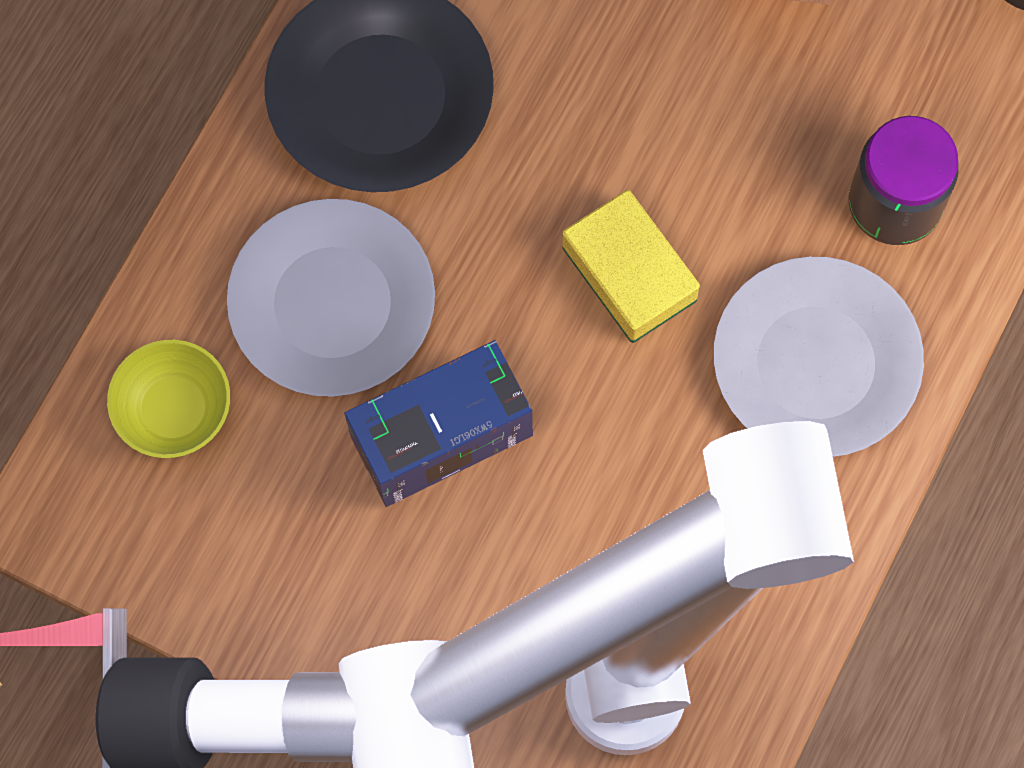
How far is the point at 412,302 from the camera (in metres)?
2.063

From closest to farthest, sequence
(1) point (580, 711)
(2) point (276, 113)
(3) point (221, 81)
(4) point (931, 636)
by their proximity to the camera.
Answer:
(1) point (580, 711) → (2) point (276, 113) → (4) point (931, 636) → (3) point (221, 81)

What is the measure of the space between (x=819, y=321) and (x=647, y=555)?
67.3cm

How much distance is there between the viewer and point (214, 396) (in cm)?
204.3

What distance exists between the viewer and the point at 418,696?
58.81 inches

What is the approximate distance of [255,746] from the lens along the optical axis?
153.9 centimetres

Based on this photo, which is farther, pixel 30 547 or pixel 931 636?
pixel 931 636

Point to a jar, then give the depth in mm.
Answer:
[903,180], 1993 mm

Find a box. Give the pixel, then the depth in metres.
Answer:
(440,423), 1.968 metres

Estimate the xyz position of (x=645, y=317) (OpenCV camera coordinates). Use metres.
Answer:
(0.108, -0.054, 2.030)

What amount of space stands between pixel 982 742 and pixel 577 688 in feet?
2.842

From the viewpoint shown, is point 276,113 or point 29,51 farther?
point 29,51

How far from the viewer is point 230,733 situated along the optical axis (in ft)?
5.045

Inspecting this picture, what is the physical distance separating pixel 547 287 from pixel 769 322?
0.185 m

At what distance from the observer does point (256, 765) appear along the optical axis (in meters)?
2.675

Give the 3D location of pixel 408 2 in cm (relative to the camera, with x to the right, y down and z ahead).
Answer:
(-8.8, -32.4, 213.5)

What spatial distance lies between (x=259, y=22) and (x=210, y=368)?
97.2 centimetres

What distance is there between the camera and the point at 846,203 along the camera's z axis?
2.097 meters

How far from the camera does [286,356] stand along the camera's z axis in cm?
205.4
